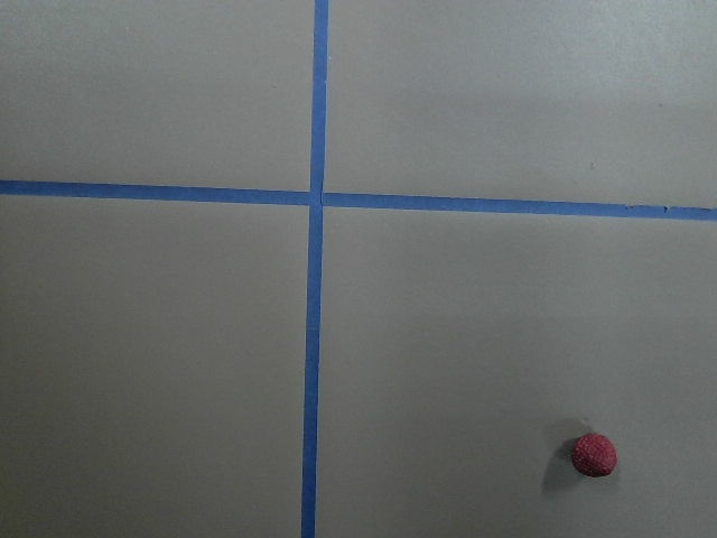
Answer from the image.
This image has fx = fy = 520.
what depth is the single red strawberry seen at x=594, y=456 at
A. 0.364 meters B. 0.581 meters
A.
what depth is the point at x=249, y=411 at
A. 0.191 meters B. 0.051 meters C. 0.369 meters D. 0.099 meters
C.
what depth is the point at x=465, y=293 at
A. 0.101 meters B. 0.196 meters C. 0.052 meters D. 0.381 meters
D.
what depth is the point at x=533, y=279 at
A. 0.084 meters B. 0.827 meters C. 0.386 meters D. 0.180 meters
C.
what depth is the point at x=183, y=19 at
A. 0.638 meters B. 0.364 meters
B.
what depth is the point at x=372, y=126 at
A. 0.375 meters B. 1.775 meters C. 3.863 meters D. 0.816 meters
A.
